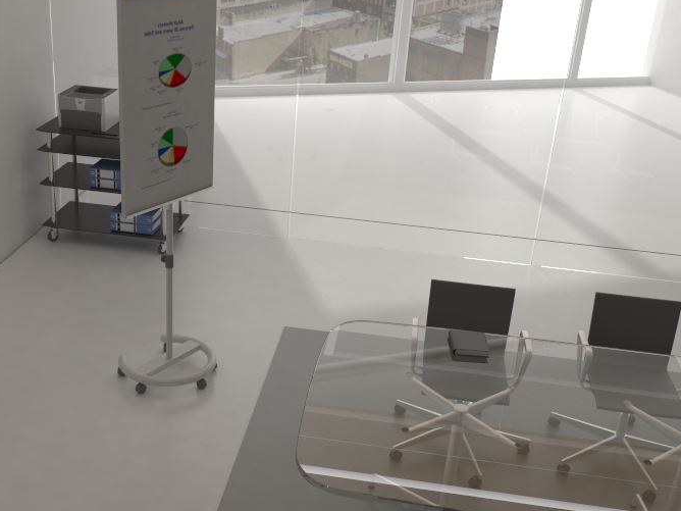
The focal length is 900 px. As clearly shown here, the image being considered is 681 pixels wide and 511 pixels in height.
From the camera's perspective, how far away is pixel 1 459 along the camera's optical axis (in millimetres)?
4209

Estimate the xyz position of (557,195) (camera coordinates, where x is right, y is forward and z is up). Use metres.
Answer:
(1.59, 6.77, 0.44)

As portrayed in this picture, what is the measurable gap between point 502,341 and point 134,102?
80.5 inches

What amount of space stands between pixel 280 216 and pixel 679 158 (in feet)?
9.63

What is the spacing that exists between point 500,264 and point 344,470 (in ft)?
13.3

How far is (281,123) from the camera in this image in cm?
679

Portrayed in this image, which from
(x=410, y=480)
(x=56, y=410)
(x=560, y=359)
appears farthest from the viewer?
(x=56, y=410)

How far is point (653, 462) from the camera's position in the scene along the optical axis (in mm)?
3384

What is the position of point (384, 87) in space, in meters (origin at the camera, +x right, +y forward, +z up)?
(0.32, 6.61, 1.21)

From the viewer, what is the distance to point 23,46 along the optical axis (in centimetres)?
630

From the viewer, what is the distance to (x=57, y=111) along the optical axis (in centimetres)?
694

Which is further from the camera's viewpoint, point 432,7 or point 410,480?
point 432,7

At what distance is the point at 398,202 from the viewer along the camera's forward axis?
22.7ft

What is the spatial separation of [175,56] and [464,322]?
76.7 inches

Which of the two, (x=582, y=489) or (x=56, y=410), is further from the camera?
(x=56, y=410)

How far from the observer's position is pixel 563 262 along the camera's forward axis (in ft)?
22.8

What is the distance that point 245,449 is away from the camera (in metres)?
4.45

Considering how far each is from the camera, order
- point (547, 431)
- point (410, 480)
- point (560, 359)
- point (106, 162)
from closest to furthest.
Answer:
1. point (410, 480)
2. point (547, 431)
3. point (560, 359)
4. point (106, 162)

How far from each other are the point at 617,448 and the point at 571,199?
3572mm

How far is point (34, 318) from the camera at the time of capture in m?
5.54

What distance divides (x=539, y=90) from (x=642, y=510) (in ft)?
13.0

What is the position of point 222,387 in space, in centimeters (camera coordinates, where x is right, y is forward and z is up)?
(-66, 499, -73)

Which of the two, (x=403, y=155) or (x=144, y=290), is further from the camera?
(x=403, y=155)
